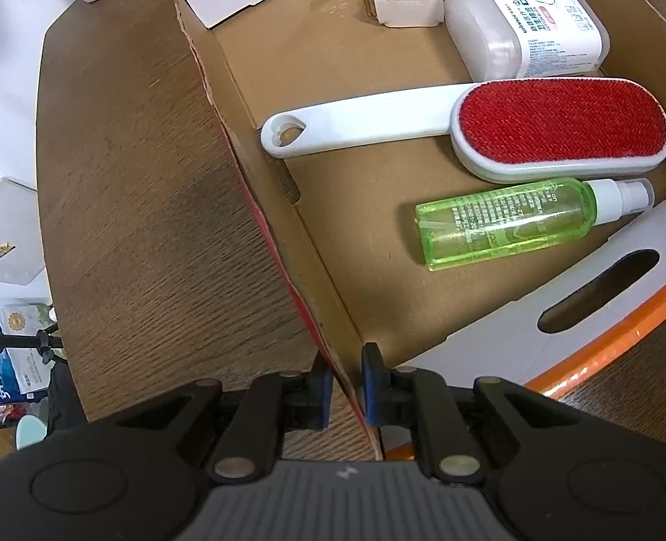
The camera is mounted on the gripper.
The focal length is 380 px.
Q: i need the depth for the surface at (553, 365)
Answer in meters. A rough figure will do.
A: About 0.11m.
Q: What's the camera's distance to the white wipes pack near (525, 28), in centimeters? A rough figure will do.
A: About 15cm.
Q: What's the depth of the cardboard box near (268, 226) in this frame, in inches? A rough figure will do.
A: About 6in.
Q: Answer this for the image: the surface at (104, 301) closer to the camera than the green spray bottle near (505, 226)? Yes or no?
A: No.
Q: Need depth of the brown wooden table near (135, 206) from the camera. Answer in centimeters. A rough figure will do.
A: About 25cm.
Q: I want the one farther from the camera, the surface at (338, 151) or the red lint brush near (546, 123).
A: The surface at (338, 151).
